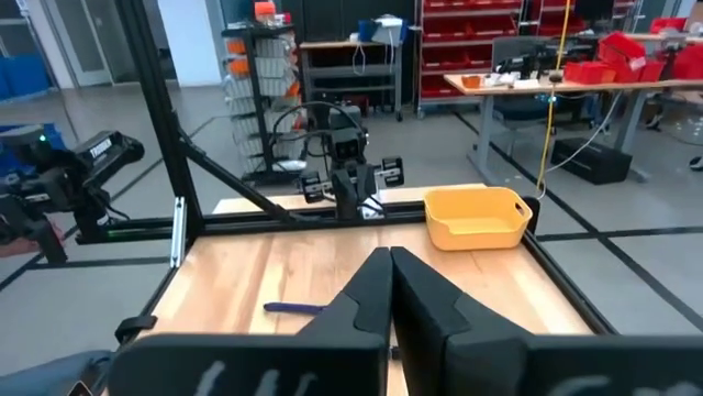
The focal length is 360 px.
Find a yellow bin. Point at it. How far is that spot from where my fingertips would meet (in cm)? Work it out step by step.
Where the fingertips would meet: at (387, 259), depth ≈ 10.9 cm
Yellow bin: at (479, 218), depth ≈ 80.1 cm
Forward = object depth − fingertip depth = 80.1 − 10.9 = 69.2 cm
Right of the fingertips ≈ 27.6 cm
Down from the fingertips ≈ 2.5 cm
Total distance = √(forward² + right² + down²) = √(69.2² + 27.6² + 2.5²) = 74.5 cm
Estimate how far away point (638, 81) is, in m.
2.359
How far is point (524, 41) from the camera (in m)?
2.690
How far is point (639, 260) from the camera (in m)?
1.895
